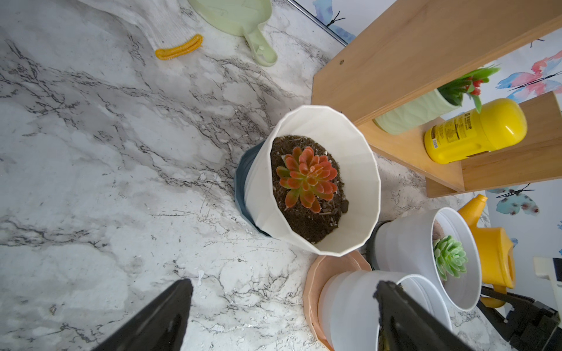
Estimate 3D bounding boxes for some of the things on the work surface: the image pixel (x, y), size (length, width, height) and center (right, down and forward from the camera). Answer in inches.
yellow twist tie: [196, 42], [2.7, 0.5, 0.7], [-5.4, -6.3, 10.7] in

